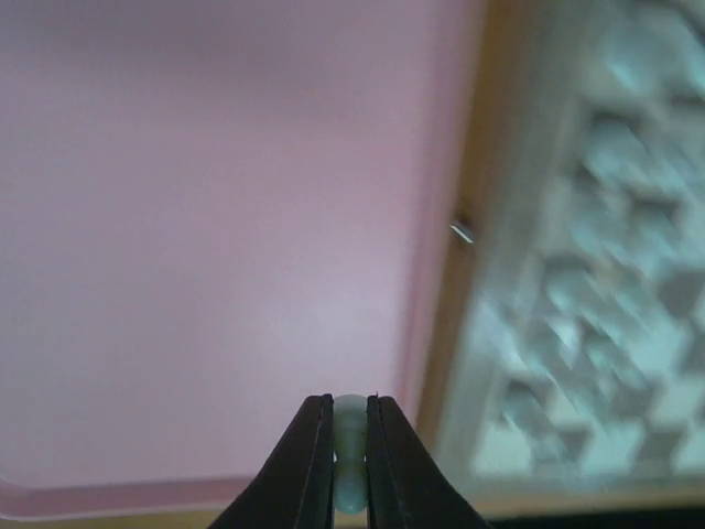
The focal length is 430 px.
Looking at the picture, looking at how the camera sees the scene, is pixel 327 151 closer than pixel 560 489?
Yes

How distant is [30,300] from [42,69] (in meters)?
0.092

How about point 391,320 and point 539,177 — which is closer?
point 539,177

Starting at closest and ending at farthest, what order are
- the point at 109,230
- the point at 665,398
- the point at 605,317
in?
the point at 109,230 < the point at 605,317 < the point at 665,398

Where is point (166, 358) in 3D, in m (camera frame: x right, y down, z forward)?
(-0.084, 0.043, 0.199)

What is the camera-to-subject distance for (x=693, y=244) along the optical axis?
18.9 cm

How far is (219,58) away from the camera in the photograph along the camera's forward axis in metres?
0.155

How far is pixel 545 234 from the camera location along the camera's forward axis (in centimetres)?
17.8

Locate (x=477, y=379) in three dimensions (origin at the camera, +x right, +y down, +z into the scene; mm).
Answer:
(61, 53, 203)

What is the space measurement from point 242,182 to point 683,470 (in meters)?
0.292

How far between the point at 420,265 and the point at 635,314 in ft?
0.343

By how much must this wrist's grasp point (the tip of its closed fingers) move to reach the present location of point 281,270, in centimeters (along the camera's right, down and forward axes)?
(-3.0, -3.3, 9.5)

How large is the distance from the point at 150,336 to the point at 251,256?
0.061 m

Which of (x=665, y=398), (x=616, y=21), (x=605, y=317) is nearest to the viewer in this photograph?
(x=616, y=21)

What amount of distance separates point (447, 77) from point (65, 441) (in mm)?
243

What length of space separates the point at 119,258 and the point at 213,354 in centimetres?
6.0

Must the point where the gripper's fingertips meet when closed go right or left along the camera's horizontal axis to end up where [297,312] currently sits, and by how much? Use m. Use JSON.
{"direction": "left", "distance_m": 0.024}

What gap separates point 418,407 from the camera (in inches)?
8.86

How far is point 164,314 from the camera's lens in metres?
0.190

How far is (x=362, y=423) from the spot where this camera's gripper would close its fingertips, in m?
0.003

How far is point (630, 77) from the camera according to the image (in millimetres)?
157

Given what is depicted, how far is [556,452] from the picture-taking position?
0.753 ft

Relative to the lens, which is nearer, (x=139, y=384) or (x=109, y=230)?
(x=109, y=230)

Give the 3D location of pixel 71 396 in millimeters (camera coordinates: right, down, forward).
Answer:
(-130, 61, 200)

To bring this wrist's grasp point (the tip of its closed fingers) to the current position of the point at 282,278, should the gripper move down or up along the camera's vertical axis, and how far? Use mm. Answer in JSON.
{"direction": "up", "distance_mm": 29}

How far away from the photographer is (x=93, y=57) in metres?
0.150

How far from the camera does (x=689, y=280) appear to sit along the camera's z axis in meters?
0.196
